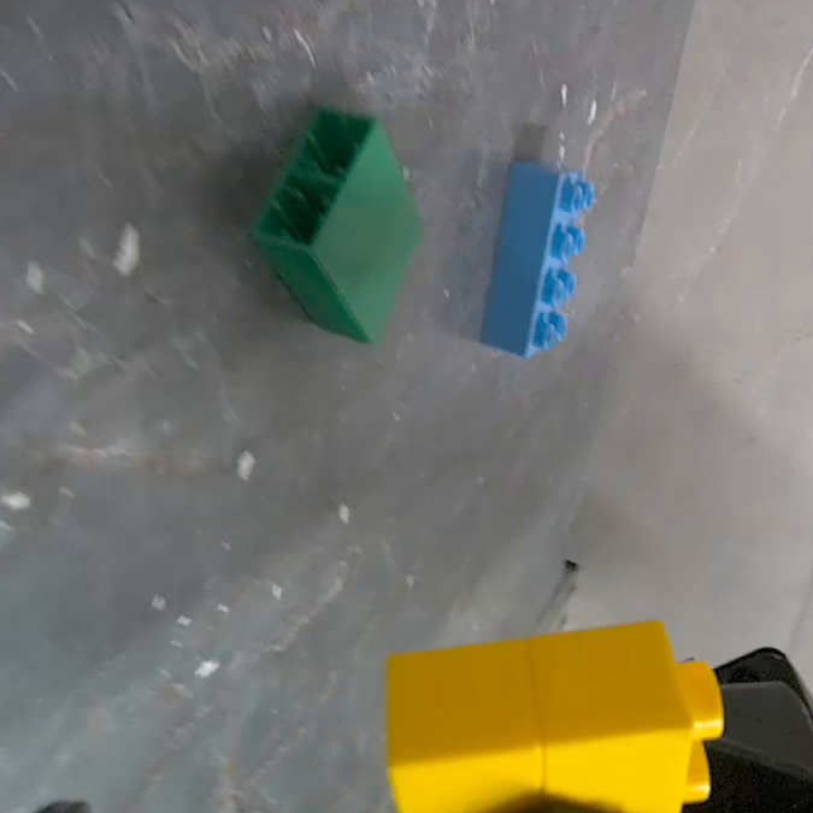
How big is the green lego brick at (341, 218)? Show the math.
Real size ≈ 4.3 cm
Edges: (304, 319), (378, 122)
Size in pixels = √((378 - 304)² + (319 - 122)²) = 210 px
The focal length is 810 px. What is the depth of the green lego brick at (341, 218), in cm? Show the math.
Depth = focal length × real size / size in pixels = 810 × 4.3 / 210 = 16.6 cm
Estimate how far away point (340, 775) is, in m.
0.29
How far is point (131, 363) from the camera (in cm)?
13.9
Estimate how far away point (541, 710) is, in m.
0.10
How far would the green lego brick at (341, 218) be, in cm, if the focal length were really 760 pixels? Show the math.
Depth = focal length × real size / size in pixels = 760 × 4.3 / 210 = 15.6 cm
